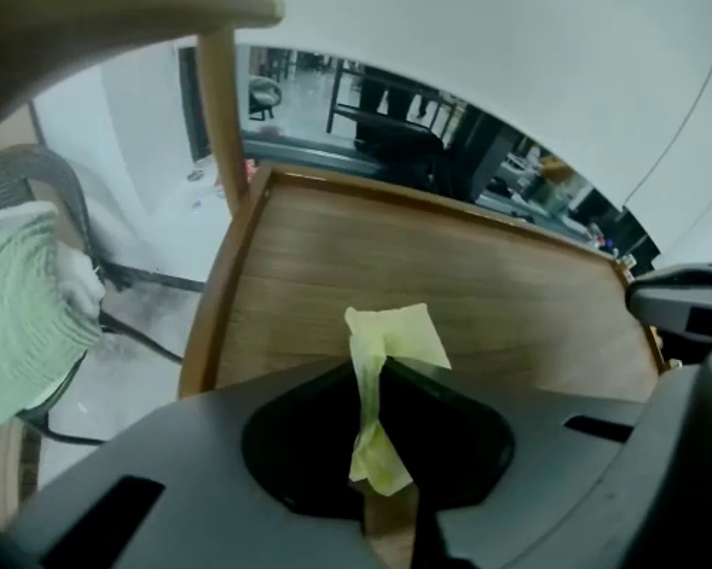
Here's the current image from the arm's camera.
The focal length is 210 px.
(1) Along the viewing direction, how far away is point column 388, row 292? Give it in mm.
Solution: roughly 139mm
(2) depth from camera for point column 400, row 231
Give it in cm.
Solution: roughly 16.6cm
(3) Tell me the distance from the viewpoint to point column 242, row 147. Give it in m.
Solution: roughly 0.111m
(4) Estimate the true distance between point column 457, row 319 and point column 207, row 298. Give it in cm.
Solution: roughly 15.3cm
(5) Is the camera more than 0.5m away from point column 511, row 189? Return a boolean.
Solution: true
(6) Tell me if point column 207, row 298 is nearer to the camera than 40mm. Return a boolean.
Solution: false
